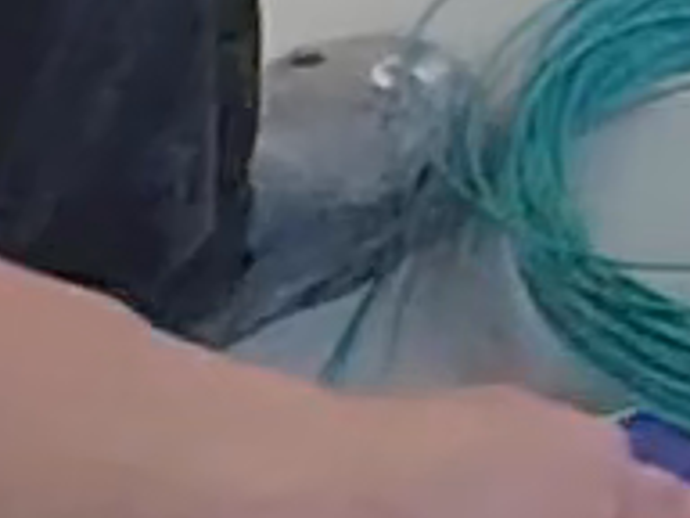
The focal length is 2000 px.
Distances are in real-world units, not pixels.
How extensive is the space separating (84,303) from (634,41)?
644 mm

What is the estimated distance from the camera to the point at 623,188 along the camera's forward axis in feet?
3.084

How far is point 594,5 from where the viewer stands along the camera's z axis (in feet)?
3.332

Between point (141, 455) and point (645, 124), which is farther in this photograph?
point (645, 124)

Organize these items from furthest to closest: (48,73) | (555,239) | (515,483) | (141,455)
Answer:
(555,239)
(48,73)
(515,483)
(141,455)

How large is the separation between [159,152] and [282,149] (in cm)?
31.5

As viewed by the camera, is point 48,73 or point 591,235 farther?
point 591,235

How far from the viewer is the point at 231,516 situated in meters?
0.408

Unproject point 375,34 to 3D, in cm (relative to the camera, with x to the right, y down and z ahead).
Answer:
(1.5, -11.0, 98.8)

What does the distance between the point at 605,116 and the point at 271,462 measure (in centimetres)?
59.4

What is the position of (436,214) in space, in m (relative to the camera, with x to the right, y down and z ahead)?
(0.042, -0.021, 0.919)

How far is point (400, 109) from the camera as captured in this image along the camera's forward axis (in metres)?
0.942

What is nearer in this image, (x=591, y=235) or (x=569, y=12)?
(x=591, y=235)

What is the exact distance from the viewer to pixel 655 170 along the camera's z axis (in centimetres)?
95.1

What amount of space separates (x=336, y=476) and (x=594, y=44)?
611 mm

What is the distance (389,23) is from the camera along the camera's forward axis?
995mm

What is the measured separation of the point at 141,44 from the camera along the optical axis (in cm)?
57.2

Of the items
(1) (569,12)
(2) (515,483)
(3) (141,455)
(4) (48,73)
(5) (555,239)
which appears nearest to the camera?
(3) (141,455)

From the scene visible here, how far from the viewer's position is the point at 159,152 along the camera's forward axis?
608 mm

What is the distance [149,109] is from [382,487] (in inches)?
8.07

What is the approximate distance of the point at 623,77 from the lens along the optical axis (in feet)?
3.258

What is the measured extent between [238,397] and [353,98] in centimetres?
53.7

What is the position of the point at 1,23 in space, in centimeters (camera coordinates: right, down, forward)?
(-9.4, -6.4, 54.6)
